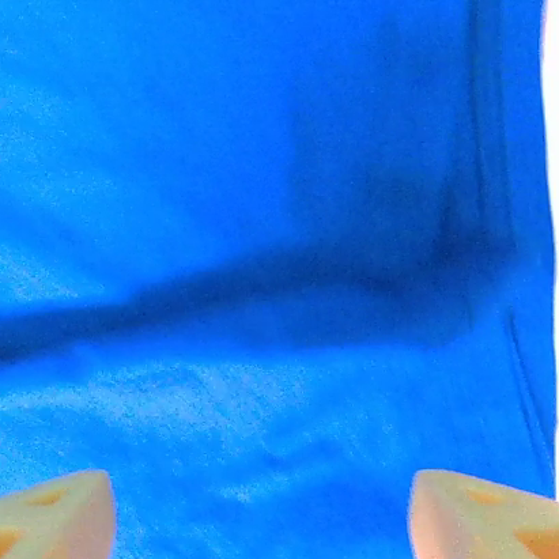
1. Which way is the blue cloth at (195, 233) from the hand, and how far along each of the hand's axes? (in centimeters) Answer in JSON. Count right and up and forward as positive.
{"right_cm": -1.8, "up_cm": 2.2, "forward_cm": 7.5}
